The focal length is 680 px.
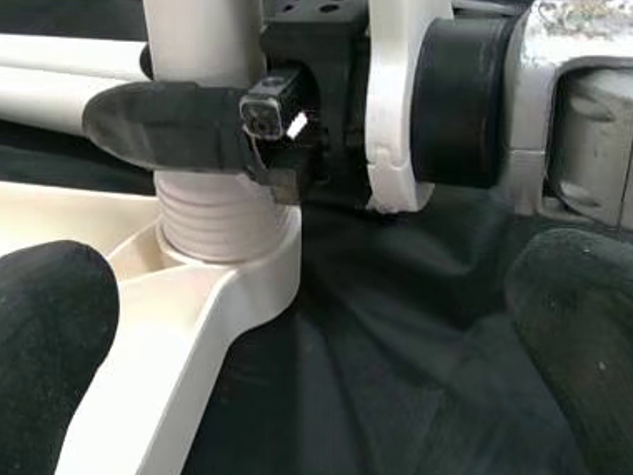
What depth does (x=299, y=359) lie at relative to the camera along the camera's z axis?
23.0 centimetres

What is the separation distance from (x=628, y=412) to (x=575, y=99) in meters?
0.10

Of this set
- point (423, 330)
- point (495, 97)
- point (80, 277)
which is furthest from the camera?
point (423, 330)

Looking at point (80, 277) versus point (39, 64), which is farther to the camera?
point (39, 64)

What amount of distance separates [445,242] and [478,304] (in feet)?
0.10

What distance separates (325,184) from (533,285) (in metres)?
0.10

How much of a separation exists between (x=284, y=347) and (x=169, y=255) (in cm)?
5.3

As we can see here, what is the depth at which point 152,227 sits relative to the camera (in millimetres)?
217

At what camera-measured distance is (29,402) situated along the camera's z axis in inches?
2.72

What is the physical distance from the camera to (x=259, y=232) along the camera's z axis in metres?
0.21

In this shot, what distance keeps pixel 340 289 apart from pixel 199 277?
0.212ft

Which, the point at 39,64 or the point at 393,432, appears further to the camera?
the point at 39,64

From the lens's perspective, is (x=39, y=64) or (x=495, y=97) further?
(x=39, y=64)

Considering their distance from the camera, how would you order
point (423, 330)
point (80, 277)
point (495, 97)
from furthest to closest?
point (423, 330) → point (495, 97) → point (80, 277)

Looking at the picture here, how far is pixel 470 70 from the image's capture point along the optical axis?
169 mm

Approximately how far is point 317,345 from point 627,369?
0.533ft

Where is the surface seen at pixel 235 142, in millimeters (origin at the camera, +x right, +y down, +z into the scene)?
(-22, -25, 178)

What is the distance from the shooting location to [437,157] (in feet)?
0.58

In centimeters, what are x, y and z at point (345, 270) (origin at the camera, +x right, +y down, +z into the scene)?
(1.0, 1.2, 25.6)

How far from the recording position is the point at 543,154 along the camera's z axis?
6.71 inches

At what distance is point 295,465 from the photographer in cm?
19.9

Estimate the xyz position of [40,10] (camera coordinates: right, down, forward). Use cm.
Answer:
(-18.5, -15.2, 43.4)

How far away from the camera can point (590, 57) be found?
0.16m
